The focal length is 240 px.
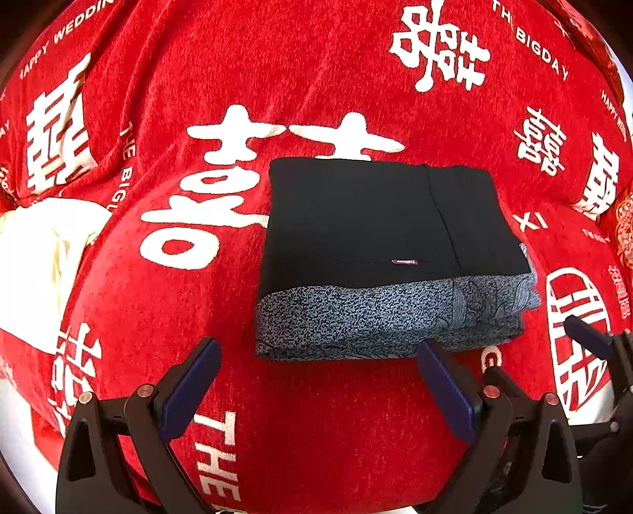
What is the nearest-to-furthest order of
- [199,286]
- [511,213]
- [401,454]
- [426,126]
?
[401,454], [199,286], [426,126], [511,213]

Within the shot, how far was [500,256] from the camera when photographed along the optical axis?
199 millimetres

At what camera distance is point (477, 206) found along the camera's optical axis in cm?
22.8

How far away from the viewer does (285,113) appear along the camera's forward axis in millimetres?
317

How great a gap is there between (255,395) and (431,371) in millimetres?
152

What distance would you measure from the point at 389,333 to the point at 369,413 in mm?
85

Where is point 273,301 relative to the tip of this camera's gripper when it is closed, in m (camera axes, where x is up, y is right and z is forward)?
(0.013, -0.030, 0.033)

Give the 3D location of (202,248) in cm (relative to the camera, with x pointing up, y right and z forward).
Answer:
(2.5, -13.5, 26.1)

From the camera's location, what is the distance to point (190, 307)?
0.720 ft

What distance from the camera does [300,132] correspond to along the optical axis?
1.110ft

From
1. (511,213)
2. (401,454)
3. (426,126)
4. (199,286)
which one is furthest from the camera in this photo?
(511,213)

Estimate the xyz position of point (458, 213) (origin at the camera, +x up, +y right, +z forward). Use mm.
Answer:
(59, 148, 223)

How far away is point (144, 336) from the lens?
19.9cm

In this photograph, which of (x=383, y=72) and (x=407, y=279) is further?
(x=383, y=72)

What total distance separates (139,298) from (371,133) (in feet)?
1.31

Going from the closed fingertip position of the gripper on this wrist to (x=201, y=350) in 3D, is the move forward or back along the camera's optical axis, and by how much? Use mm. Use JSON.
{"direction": "back", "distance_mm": 35}

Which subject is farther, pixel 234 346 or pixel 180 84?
pixel 180 84

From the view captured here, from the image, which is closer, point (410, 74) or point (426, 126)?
point (410, 74)

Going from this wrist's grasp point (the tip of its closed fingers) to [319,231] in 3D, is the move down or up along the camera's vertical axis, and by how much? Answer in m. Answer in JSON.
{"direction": "up", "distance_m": 0.067}

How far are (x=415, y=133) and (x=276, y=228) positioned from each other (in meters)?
0.30

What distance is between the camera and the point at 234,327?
214 mm

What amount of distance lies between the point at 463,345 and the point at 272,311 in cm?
17.7

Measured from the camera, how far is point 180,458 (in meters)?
0.14

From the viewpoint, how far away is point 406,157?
360 mm

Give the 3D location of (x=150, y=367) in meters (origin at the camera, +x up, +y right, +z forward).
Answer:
(-0.095, -0.164, 0.184)

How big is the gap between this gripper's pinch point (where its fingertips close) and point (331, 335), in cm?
2.5

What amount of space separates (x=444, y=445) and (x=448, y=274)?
0.16m
